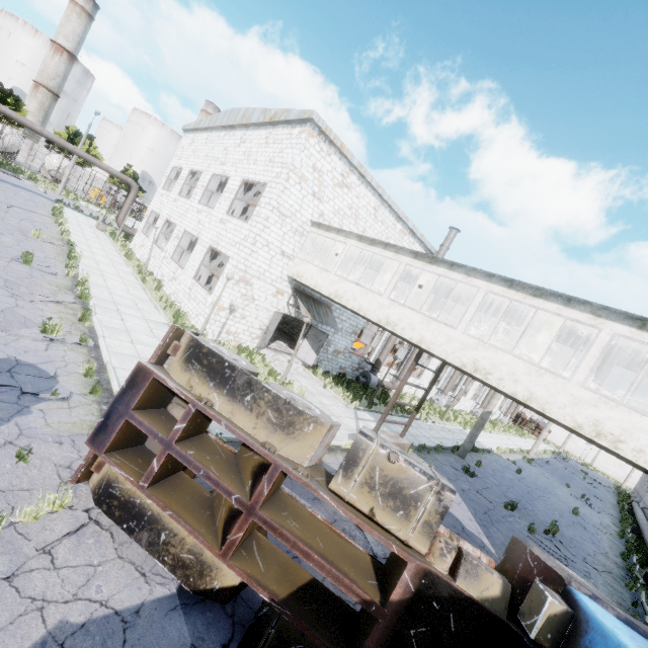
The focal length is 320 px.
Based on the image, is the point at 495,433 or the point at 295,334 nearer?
the point at 295,334

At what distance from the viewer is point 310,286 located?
50.6 ft

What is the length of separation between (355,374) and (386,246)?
13.1 metres

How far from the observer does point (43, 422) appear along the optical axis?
19.3ft

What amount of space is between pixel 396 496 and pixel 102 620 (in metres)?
3.66

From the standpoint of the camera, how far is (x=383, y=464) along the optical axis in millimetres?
4188

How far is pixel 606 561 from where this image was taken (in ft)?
48.8

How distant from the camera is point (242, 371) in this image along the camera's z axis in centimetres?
478

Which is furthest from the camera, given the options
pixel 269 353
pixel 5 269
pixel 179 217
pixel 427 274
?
pixel 179 217

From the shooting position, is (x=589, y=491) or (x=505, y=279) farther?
(x=589, y=491)

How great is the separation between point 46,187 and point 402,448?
4697 centimetres

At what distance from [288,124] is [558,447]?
8236 cm

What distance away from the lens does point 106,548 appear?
4434 mm

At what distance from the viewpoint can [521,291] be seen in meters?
9.40

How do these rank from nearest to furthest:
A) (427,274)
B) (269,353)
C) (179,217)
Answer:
(427,274) < (269,353) < (179,217)

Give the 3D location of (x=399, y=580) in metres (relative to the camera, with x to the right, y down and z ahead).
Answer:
(0.87, 2.95, 3.73)

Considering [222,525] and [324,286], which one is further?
[324,286]

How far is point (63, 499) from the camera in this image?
4531 millimetres

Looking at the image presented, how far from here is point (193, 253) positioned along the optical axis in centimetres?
1884

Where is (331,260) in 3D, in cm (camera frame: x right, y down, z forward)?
(58, -486, 2491)

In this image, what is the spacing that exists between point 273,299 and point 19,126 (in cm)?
6818

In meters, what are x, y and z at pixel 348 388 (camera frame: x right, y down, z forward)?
(1.55, 4.02, 20.27)

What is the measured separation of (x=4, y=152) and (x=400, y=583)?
57.5 meters
